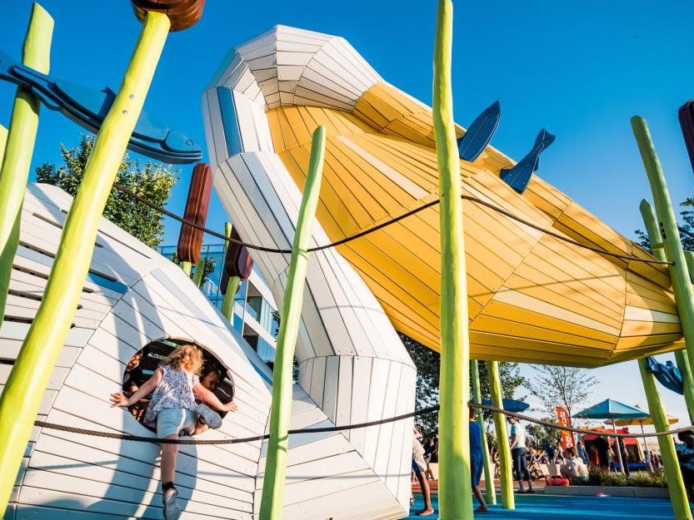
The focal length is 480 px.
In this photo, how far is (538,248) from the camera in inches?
167

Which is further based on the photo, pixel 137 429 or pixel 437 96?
pixel 137 429

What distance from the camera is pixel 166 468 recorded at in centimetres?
302

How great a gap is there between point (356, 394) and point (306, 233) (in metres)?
1.46

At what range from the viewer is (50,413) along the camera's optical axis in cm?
274

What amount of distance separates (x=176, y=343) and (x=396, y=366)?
1.78 metres

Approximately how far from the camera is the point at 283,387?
2.65 metres

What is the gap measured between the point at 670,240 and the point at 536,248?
0.99 m

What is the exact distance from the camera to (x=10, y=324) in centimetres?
296

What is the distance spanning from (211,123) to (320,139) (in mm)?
2177

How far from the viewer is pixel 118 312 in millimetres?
3416

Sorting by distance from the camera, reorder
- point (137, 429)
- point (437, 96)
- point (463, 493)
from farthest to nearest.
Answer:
point (137, 429), point (437, 96), point (463, 493)

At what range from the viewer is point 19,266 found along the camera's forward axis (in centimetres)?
326

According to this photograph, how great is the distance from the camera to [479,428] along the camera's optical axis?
6580 millimetres

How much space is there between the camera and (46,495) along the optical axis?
2657 mm

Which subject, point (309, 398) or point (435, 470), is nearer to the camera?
point (309, 398)

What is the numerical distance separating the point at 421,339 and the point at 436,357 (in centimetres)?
1154

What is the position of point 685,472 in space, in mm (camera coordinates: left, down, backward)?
(-6099, 3830, -8640)

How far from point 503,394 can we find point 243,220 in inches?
693

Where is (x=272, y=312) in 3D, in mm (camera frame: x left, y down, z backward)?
(3634, 2573, -23344)

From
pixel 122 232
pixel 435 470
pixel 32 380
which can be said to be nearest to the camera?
pixel 32 380

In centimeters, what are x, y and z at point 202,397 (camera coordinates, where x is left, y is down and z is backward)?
(104, 99, -341)

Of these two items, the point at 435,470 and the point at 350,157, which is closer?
the point at 350,157
